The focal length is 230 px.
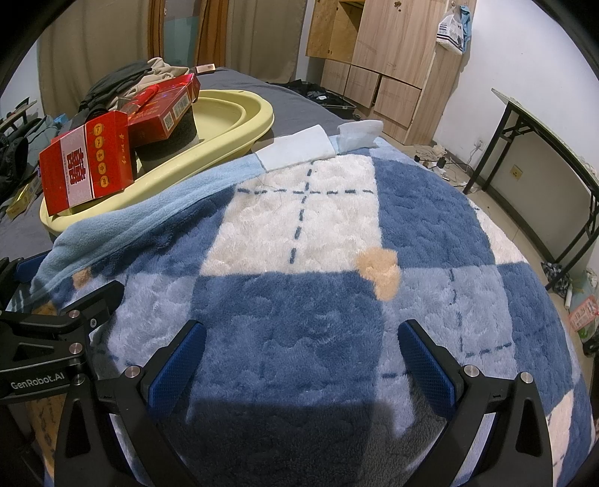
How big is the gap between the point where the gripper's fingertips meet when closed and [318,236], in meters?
0.050

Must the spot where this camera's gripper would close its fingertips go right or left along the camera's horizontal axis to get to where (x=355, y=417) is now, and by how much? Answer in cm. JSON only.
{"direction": "right", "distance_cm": 2.2}

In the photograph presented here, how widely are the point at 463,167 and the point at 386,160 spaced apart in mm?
1769

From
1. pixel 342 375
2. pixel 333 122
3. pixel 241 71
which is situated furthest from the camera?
pixel 241 71

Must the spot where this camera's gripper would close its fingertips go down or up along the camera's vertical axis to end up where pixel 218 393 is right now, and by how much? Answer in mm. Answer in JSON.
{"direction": "down", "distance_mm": 22}

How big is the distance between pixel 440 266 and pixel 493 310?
0.049 m

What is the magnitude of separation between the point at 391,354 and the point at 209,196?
0.148 meters

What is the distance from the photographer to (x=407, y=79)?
1120mm

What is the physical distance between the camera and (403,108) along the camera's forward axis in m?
1.275

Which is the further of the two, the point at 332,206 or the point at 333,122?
the point at 333,122

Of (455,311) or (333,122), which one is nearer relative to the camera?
(455,311)

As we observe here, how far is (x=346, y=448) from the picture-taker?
0.232 ft

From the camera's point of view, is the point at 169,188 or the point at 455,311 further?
the point at 169,188

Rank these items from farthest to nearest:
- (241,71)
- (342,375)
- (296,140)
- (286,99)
(241,71) → (286,99) → (296,140) → (342,375)

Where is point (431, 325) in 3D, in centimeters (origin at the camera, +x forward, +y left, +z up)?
(10.4, -6.9, -3.5)

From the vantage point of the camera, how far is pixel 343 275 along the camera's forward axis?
12.2 cm

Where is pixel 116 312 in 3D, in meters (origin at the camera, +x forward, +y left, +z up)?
(0.101, 0.105, -0.032)

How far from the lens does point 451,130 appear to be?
1358mm

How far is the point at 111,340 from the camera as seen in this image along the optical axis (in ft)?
0.298

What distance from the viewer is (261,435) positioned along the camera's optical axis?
2.92 inches

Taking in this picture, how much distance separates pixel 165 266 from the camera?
12.2 centimetres

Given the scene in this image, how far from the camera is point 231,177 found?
0.162m

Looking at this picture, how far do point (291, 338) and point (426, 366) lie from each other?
0.197 feet

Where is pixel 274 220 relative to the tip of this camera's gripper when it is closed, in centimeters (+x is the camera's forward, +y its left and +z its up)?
(1.6, 1.7, 6.0)

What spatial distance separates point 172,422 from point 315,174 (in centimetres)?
18.5

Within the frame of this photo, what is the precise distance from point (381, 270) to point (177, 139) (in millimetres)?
201

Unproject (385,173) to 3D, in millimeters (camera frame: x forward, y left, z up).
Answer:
(183, -74, 73)
